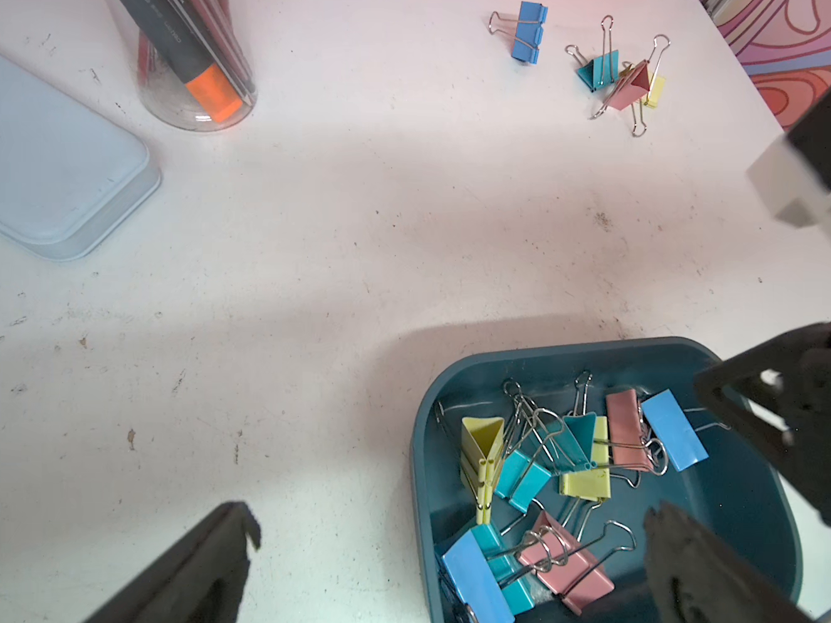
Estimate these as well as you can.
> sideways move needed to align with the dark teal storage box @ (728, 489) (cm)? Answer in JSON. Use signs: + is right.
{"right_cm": 20.8}
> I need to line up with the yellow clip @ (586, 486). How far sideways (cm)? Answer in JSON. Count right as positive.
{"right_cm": 9.9}
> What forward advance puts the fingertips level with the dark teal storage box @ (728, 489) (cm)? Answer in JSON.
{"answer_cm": 15.1}
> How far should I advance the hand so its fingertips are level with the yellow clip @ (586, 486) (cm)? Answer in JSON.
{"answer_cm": 14.1}
